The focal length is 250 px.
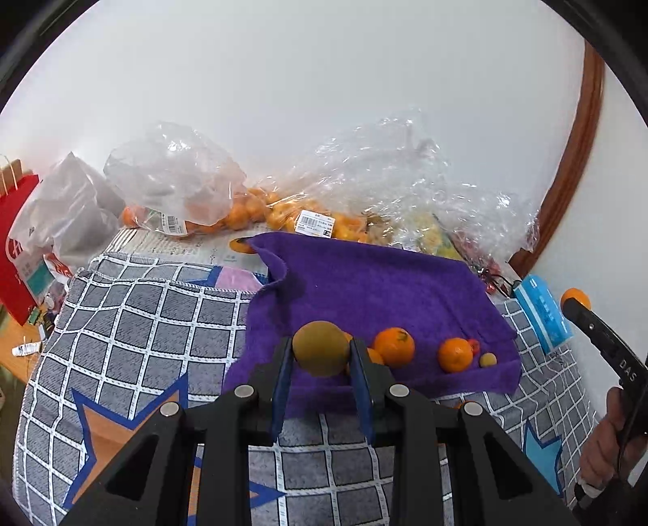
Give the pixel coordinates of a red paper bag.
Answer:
[16,251]

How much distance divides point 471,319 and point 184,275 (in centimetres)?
39.7

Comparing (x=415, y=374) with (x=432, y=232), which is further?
(x=432, y=232)

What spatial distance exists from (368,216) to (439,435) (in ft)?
1.24

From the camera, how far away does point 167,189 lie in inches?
8.04

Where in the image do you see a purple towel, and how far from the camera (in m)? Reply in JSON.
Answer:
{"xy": [365, 283], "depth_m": 0.335}

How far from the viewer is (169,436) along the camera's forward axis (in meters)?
0.05

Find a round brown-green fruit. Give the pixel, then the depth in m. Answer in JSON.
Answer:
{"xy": [321, 356], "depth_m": 0.108}

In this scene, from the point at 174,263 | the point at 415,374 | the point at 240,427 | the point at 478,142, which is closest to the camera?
the point at 240,427

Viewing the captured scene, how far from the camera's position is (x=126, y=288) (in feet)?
0.72

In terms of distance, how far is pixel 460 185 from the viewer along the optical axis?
1.162 feet

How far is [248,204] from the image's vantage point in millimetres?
381

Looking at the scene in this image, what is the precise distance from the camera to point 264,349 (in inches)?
7.66

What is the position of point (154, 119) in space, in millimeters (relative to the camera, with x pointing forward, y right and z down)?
(289, -284, -278)

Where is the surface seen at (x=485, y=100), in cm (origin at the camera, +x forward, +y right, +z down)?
(30.7, 32.4, -35.5)

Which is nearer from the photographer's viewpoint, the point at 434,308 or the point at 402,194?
the point at 434,308

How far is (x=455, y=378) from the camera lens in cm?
21.1

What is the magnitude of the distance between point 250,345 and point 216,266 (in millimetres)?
132

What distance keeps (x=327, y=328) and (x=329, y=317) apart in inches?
6.49

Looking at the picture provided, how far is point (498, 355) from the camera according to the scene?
10.93 inches
